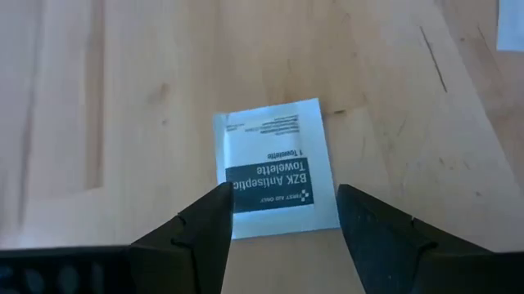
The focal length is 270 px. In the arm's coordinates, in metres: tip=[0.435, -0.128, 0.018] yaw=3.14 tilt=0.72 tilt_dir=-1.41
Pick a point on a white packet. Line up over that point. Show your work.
White packet: pixel (270, 139)
Spot straight below the gripper: (288, 195)
Gap right in the image ≈ -0.007 m
Gap up in the image ≈ 0.025 m
Image right, in the arm's axes = (cos(yaw), sin(yaw)) = (cos(3.14), sin(3.14)) = (-1.000, 0.002)
Image up, in the arm's axes = (-sin(yaw), cos(yaw)) = (-0.002, -1.000)
Move = gap right · image right + gap up · image up = -0.007 · (-1.000, 0.002) + 0.025 · (-0.002, -1.000) = (0.007, -0.025) m
Target = tip + move = (0.435, -0.128) + (0.007, -0.025) = (0.442, -0.153) m
Length of the move = √(0.007² + (-0.025)²) = 0.026 m
Lined up before moving (within 0.02 m)? 0.026 ≥ 0.02, so no
